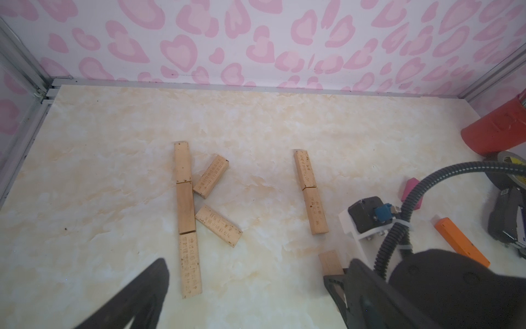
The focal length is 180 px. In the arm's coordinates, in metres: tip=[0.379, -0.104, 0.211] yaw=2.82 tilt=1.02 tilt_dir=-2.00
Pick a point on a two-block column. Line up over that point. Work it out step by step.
Two-block column: pixel (310, 191)
Spot straight below the gripper: (232, 277)
Offset right in the image: about 0.130 m
Offset up in the image: about 0.128 m
Image right, in the arm's axes = (cos(yaw), sin(yaw)) = (cos(2.82), sin(2.82)) = (-0.949, 0.316)
Image up, in the arm's axes = (-sin(yaw), cos(yaw)) = (-0.316, -0.949)
Move = offset right * image right + offset up * image up = 0.130 * (-0.949, 0.316) + 0.128 * (-0.316, -0.949) = (-0.164, -0.080) m
New position = tip + move = (0.379, -0.104) + (-0.164, -0.080) = (0.215, -0.184) m
Length of the move = sqrt((-0.164)^2 + (-0.080)^2) = 0.182 m
Lined up before the move (within 0.02 m)? 0.182 >= 0.02, so no
